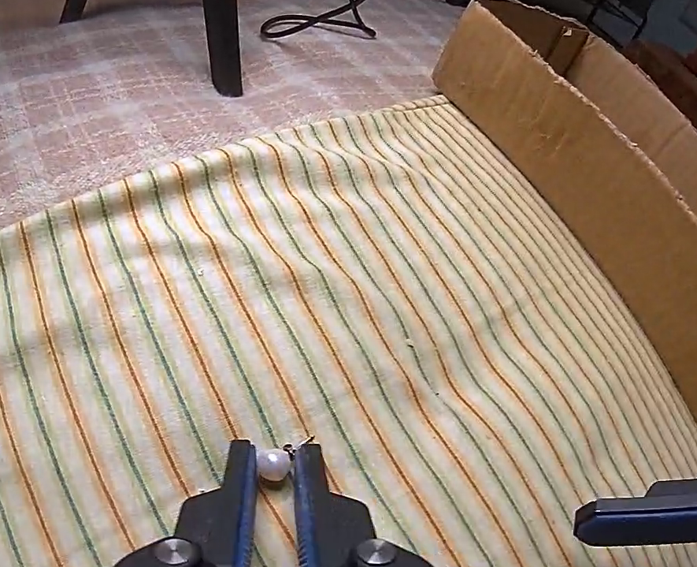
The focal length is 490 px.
**which is deeper pixel (54, 31) or pixel (275, 206)**
pixel (54, 31)

**which is deeper pixel (209, 104) or pixel (75, 240)**
pixel (209, 104)

**which is deeper pixel (195, 546) or pixel (326, 31)**
pixel (326, 31)

**Say the depth of pixel (11, 83). I need it in cm. Spell it out.**
eighteen centimetres

